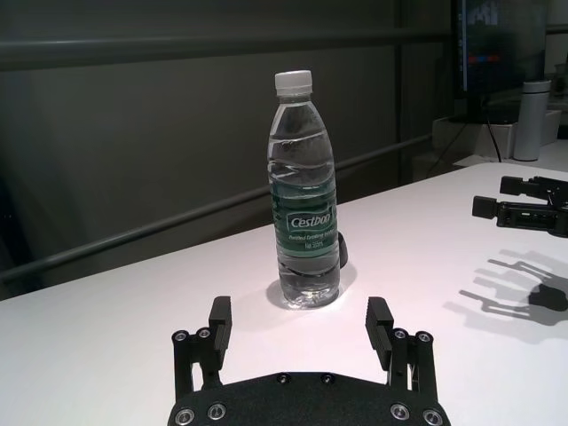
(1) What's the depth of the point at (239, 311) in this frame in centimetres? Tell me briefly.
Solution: Roughly 37.4 centimeters from the viewpoint.
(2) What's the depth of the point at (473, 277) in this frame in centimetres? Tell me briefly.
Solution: Roughly 38.4 centimeters from the viewpoint.
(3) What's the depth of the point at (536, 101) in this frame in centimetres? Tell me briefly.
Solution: Roughly 94.3 centimeters from the viewpoint.
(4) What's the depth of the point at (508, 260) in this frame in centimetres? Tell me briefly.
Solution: Roughly 40.9 centimeters from the viewpoint.
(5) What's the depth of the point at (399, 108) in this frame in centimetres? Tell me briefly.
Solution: Roughly 137.5 centimeters from the viewpoint.
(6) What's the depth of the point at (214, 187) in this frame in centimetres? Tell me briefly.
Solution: Roughly 102.4 centimeters from the viewpoint.
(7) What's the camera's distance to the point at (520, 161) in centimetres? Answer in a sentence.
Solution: It's roughly 101.0 centimeters from the lens.
